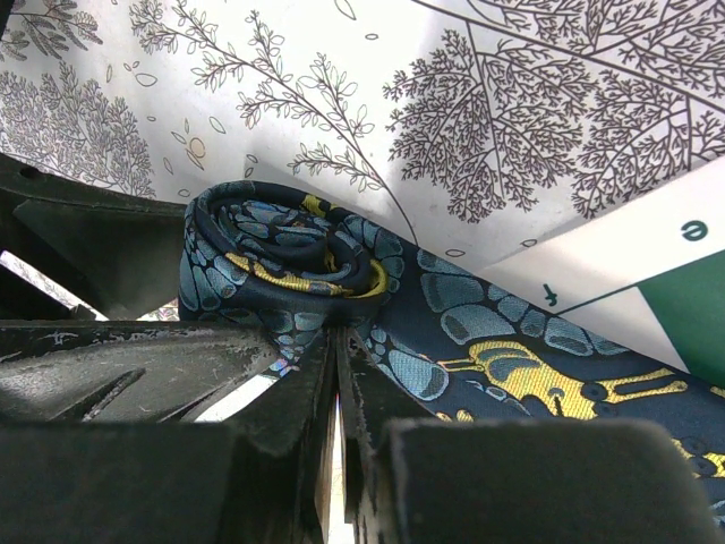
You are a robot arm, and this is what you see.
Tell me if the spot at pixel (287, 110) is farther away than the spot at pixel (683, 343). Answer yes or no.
yes

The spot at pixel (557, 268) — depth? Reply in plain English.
Depth: 13.2 cm.

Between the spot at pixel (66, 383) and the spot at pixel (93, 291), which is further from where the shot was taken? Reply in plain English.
I'd go with the spot at pixel (93, 291).

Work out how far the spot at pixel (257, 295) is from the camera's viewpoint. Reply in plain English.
Maybe 13.0 cm.

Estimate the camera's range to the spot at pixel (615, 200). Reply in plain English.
I'd estimate 12.1 cm.

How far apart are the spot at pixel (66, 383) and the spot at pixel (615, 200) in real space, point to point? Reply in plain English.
Roughly 14.5 cm.

